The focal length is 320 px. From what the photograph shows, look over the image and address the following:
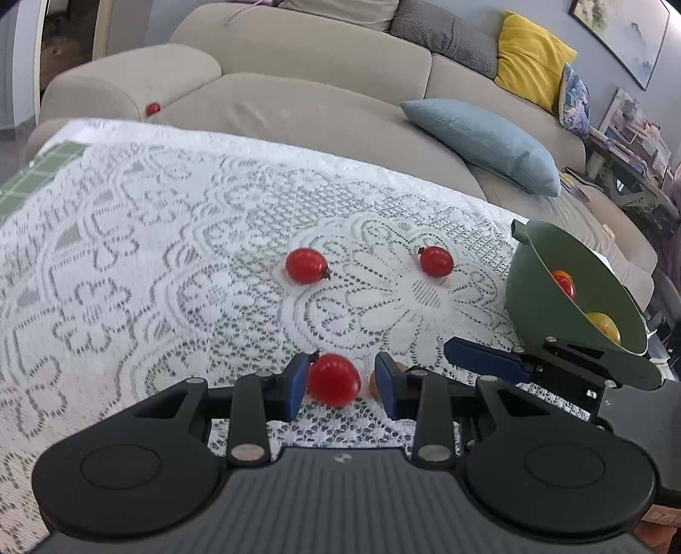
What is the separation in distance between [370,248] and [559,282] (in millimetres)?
233

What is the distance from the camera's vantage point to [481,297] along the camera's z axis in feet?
1.028

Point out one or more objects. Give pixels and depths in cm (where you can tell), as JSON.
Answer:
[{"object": "blue cushion", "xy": [481, 141], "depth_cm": 65.8}, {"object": "beige sofa", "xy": [297, 107], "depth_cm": 59.2}, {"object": "lace-covered table", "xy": [128, 255]}, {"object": "red cherry tomato", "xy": [333, 379], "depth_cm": 17.4}]

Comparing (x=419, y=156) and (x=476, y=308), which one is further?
(x=419, y=156)

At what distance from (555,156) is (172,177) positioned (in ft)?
5.209

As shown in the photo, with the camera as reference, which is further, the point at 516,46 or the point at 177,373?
the point at 516,46

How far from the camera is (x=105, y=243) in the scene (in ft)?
0.712

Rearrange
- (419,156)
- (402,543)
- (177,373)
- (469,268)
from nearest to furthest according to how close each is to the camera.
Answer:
(402,543) < (177,373) < (469,268) < (419,156)

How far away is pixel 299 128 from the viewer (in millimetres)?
521

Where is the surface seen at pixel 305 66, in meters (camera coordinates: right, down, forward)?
(-0.132, -0.769, 0.925)

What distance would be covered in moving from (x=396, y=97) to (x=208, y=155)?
913 mm

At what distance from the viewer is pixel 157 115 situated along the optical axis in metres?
0.478

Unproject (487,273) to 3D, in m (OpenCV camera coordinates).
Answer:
(0.173, -0.013, 0.351)

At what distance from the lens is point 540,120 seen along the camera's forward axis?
1.097 meters

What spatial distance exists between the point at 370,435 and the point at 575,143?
172.0cm

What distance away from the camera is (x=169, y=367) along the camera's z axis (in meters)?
0.169

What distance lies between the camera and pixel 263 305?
0.227 metres

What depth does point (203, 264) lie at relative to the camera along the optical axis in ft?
0.769
